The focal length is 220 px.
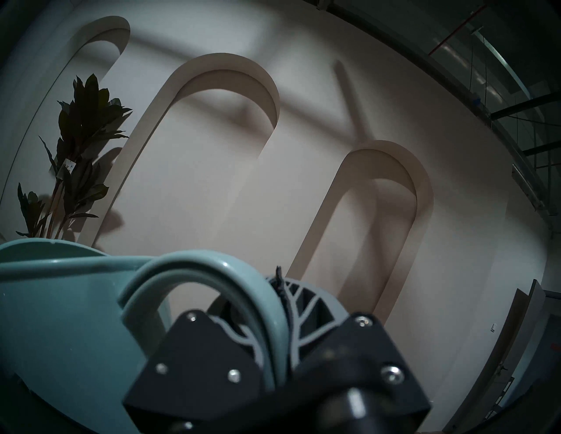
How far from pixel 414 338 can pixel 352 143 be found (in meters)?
1.513

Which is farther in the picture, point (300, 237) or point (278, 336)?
point (300, 237)

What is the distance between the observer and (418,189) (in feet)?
5.359

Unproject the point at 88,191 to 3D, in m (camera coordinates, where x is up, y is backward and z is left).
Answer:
(0.154, -1.150, 1.165)

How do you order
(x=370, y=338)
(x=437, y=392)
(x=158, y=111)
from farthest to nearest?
(x=437, y=392) > (x=158, y=111) > (x=370, y=338)

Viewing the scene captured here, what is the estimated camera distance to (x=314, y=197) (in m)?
1.382

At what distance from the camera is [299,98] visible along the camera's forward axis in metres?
1.405

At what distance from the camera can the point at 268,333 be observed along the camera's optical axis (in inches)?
3.09

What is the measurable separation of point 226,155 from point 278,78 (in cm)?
64.6

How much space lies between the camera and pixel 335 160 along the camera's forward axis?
55.56 inches

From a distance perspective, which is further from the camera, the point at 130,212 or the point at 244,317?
the point at 130,212

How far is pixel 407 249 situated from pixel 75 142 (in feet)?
7.691

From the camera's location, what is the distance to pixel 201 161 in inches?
58.05

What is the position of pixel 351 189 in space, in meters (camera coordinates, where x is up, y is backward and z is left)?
(0.205, -1.605, -0.564)

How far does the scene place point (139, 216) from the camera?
1.405 metres

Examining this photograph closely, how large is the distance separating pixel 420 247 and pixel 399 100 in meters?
1.127

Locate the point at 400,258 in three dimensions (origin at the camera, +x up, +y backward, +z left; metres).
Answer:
(-0.334, -1.583, -0.957)

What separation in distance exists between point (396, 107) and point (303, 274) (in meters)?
1.435

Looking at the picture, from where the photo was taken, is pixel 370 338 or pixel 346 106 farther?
pixel 346 106

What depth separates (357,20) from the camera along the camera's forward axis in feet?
4.923

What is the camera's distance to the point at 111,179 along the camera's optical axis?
128.2 centimetres

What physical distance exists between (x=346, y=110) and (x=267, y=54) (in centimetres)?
69.5

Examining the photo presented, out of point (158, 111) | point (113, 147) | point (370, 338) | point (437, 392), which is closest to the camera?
point (370, 338)
